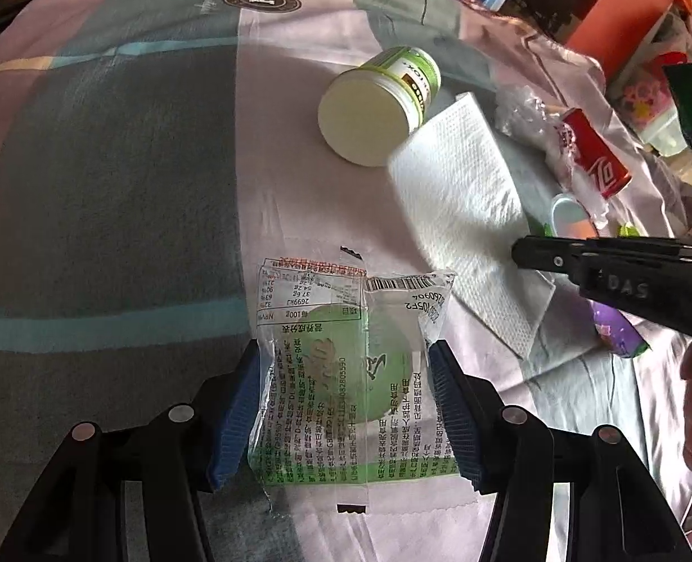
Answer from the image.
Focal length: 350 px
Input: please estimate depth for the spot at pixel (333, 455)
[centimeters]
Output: The distance between the lens and the spot at pixel (333, 455) is 10.1 centimeters.
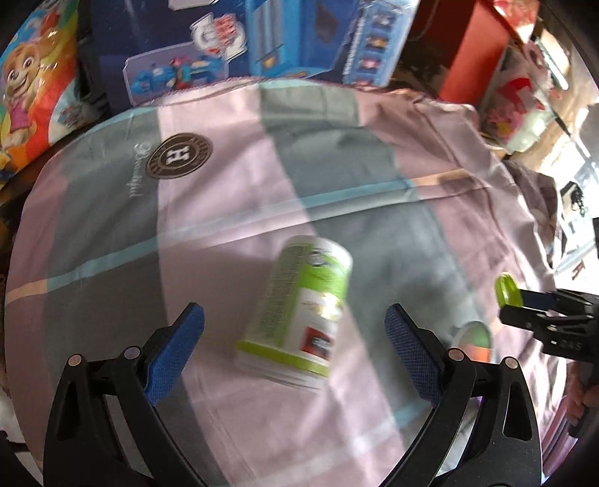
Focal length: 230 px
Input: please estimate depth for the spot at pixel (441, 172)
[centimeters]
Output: The distance between the lens and the spot at pixel (441, 172) is 27.4 centimeters.
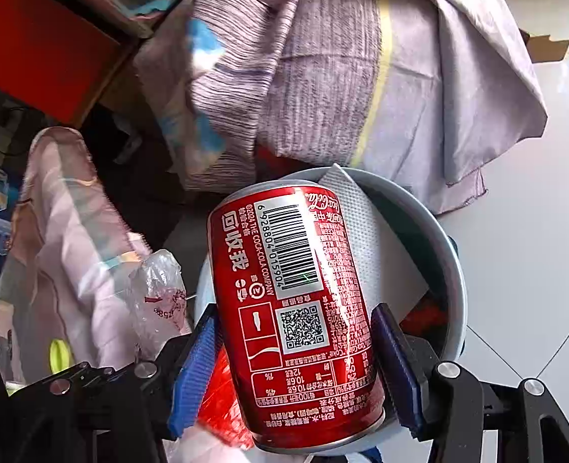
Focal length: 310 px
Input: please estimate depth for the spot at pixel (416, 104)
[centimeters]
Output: The distance between the lens and the spot at pixel (416, 104) is 28.6 centimeters.
